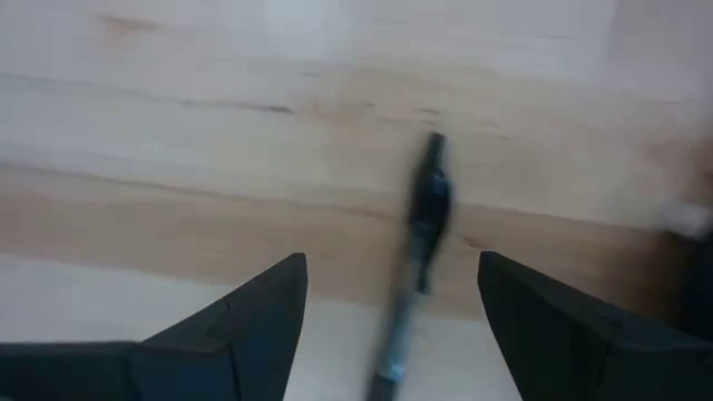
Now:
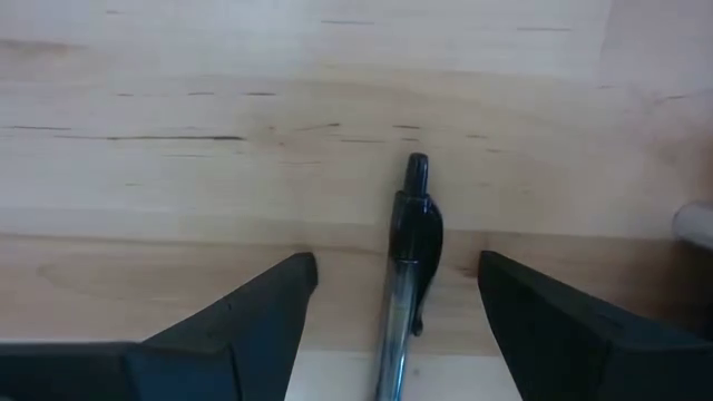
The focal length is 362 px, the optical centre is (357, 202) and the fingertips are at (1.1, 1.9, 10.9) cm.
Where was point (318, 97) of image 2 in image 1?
[356, 82]
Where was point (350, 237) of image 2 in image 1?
[372, 203]
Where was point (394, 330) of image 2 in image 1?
[404, 289]
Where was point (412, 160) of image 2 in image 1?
[431, 141]
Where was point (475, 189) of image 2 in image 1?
[484, 169]
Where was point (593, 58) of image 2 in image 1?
[592, 65]
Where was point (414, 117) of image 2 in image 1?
[435, 103]
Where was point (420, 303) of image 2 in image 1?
[430, 265]
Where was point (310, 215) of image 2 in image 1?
[340, 181]
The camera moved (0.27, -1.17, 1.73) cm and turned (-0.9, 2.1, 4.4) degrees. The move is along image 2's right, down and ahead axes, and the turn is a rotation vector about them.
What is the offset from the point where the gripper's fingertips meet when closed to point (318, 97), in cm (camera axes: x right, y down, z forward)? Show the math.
Same point in image 1: (356, 82)
Lens distortion: small
With the camera's turn undone = (356, 82) rotated by (0.9, -2.1, -4.4) degrees = (333, 76)
Parallax in y = 76 - 97 = -21 px
Pixels from centre = 76 - 202 = -126 px
Depth = (focal length × move down - pixels from centre × move ahead) / parallax = (362 × (-1.17) - (-126) × 1.73) / (-21) = (-423.54 - (-217.98)) / (-21) = -205.56 / (-21) = 9.8 cm
Right of the camera = (x - centre x) × depth / focal length = (318 - 357) × 9.8 / 362 = -1.1 cm
Down from the camera = (y - centre y) × depth / focal length = (97 - 202) × 9.8 / 362 = -2.8 cm
Offset = (right, down, depth) - fingertips = (-1.1, -2.8, 9.8) - (1.1, 1.9, 10.9) = (-2.2, -4.7, -1.1) cm
If I closed now, would that point be between the fingertips? no
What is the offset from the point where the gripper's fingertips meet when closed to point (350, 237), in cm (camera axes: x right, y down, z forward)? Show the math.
Same point in image 1: (372, 203)
Lens distortion: small
With the camera's turn undone = (372, 203) rotated by (0.9, -2.1, -4.4) degrees = (359, 197)
Parallax in y = 197 - 237 = -40 px
Pixels from centre = 197 - 202 = -5 px
Depth = (focal length × move down - pixels from centre × move ahead) / parallax = (362 × (-1.17) - (-5) × 1.73) / (-40) = (-423.54 - (-8.65)) / (-40) = -414.89 / (-40) = 10.4 cm
Right of the camera = (x - centre x) × depth / focal length = (350 - 357) × 10.4 / 362 = -0.2 cm
Down from the camera = (y - centre y) × depth / focal length = (237 - 202) × 10.4 / 362 = 1.0 cm
Offset = (right, down, depth) - fingertips = (-0.2, 1.0, 10.4) - (1.1, 1.9, 10.9) = (-1.3, -0.9, -0.5) cm
If I closed now, would that point be between the fingertips? yes
